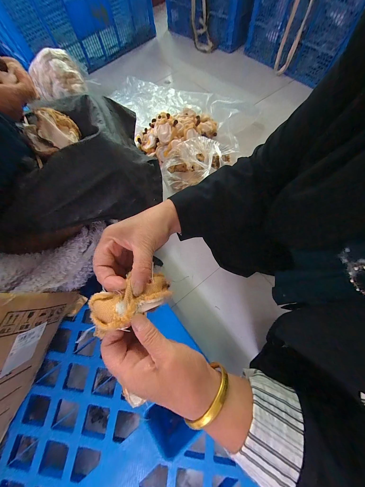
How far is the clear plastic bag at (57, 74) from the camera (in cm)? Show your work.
Edges: (44, 48), (65, 97)
True size ≈ 27.6 cm
Apparent size = √((65 - 44)² + (97 - 48)²) = 53 px
Focal length ≈ 170 px
Distance = focal length × true size / apparent size = 170 × 27.6 / 53 = 88.5 cm
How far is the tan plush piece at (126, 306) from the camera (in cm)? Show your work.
Edges: (92, 322), (166, 280)
True size ≈ 9.4 cm
Apparent size = √((166 - 92)² + (322 - 280)²) = 85 px
Distance = focal length × true size / apparent size = 170 × 9.4 / 85 = 18.8 cm
